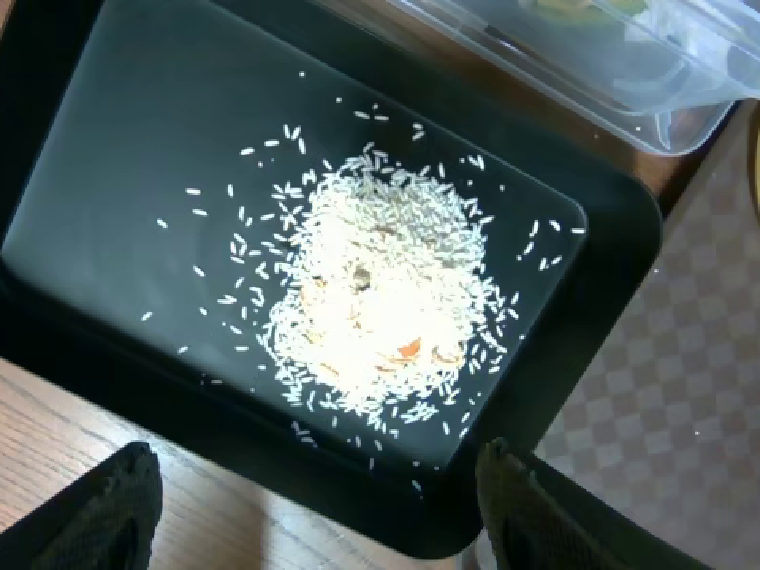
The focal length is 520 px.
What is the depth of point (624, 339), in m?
0.251
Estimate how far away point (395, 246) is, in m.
0.242
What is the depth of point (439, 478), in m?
0.264
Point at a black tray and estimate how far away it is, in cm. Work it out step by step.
Pixel: (114, 121)
Edges: (180, 442), (379, 40)
Size in pixels = √((379 − 180)² + (442 − 40)²) = 449 px
Real size ≈ 18.9 cm
Distance from the camera = focal length × real size ÷ size in pixels = 520 × 18.9 ÷ 449 = 21.9 cm
